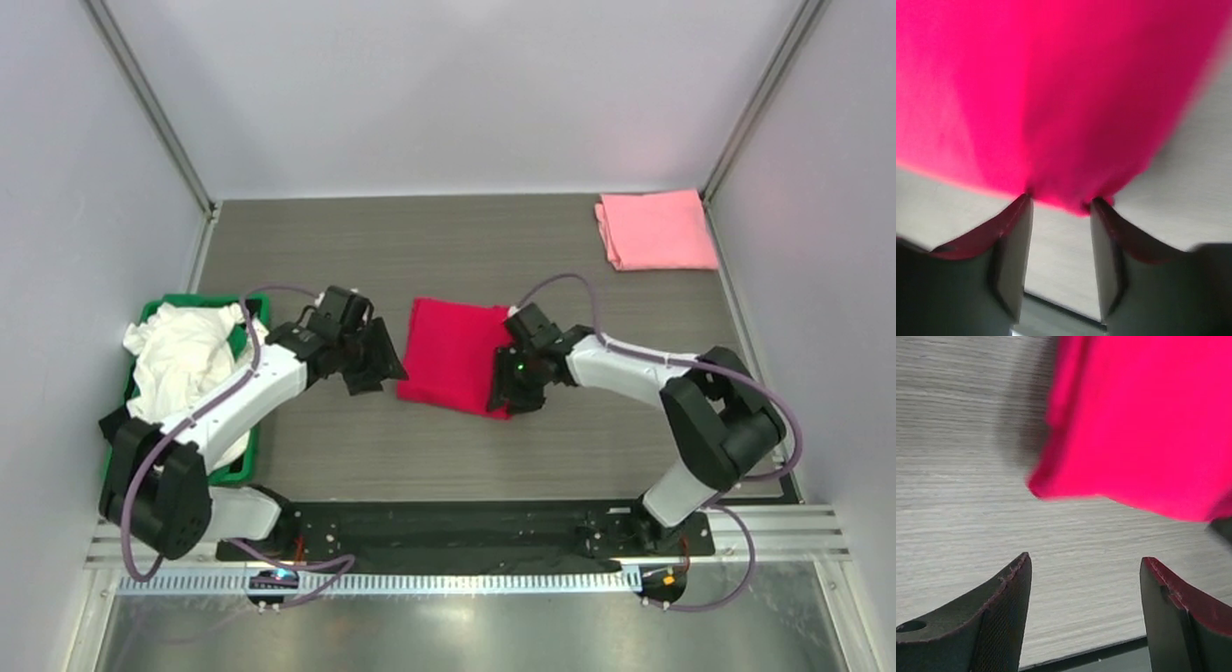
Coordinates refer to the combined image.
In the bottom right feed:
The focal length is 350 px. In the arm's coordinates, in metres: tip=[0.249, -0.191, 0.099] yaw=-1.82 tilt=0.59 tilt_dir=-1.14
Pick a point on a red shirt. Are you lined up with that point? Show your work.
Red shirt: at (1200, 395)
Going straight down, the gripper lands at: (1025, 486)
Error right in the picture ≈ 0.113 m
Error up in the picture ≈ 0.050 m
Picture right, in the arm's axes = (cos(yaw), sin(yaw)) = (cos(-1.82), sin(-1.82)) = (-0.247, -0.969)
Picture up, in the arm's axes = (-sin(yaw), cos(yaw)) = (0.969, -0.247)
Move = error right × picture right + error up × picture up = 0.113 × (-0.247, -0.969) + 0.050 × (0.969, -0.247) = (0.021, -0.122) m
Goal = tip + move = (0.249, -0.191) + (0.021, -0.122) = (0.270, -0.313) m
Distance to move = √(0.021² + (-0.122)²) = 0.124 m
Lined up (within 0.02 m)? 0.124 ≥ 0.02, so no
